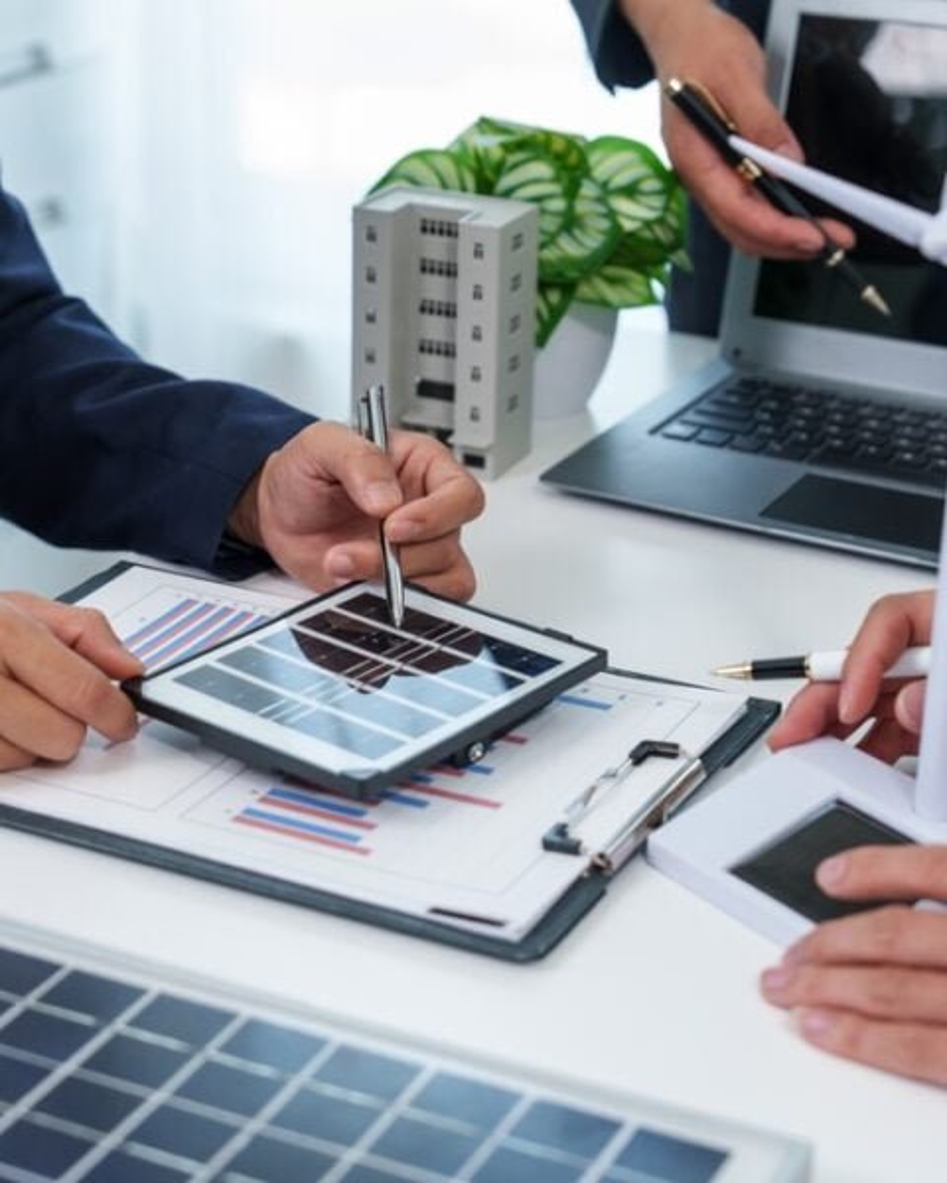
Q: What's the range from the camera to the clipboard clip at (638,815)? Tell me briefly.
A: It's 4 ft away.
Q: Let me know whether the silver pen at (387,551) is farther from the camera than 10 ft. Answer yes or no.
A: No
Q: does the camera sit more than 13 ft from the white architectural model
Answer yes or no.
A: No
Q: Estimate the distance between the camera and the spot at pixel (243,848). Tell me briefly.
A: Roughly 4 ft.
